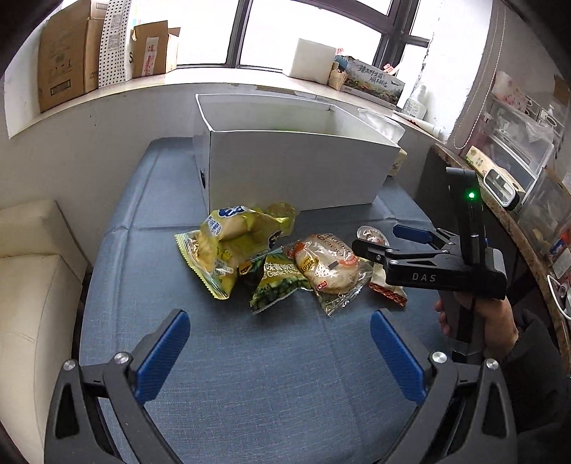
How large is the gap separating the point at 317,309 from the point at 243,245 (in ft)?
0.323

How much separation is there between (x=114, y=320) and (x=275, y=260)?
17.4 centimetres

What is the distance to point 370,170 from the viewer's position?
0.990 feet

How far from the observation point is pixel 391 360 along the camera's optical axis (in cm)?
8.0

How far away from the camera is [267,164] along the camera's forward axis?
22.6 cm

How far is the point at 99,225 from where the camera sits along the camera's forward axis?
0.521 m

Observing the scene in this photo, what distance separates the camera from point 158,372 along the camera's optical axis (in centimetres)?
6.9

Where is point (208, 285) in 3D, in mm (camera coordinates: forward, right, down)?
(180, -63, 33)

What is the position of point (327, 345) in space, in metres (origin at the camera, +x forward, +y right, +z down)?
(0.193, 0.044, 0.094)

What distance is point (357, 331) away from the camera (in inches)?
8.18

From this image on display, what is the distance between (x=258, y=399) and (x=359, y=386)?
95mm

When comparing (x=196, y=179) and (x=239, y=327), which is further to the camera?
(x=196, y=179)

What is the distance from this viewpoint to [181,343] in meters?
0.094

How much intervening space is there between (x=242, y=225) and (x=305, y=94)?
1.353 feet

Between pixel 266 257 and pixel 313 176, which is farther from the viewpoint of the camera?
pixel 313 176

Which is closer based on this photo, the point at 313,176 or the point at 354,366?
the point at 354,366

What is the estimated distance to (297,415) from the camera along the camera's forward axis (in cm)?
14.4
